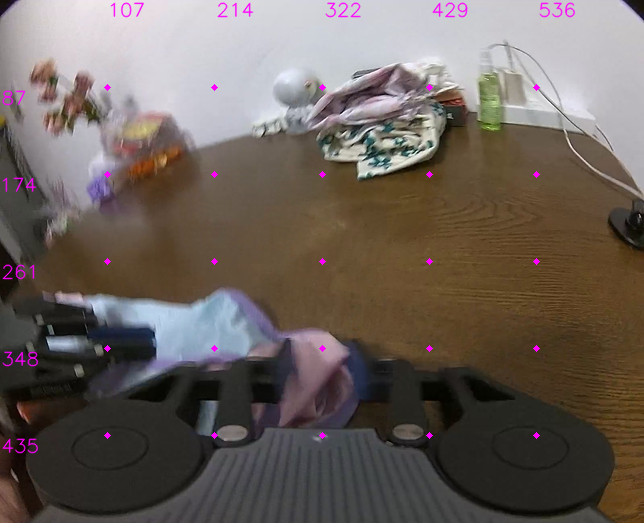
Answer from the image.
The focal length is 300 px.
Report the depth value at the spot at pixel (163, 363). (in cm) 20.2 cm
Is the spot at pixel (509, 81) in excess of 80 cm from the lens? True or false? false
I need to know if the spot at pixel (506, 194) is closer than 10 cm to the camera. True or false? false
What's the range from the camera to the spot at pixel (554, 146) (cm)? 29.6 cm
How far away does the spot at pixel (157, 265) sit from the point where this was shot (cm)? 32.8 cm
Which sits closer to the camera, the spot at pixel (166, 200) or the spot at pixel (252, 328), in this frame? the spot at pixel (252, 328)
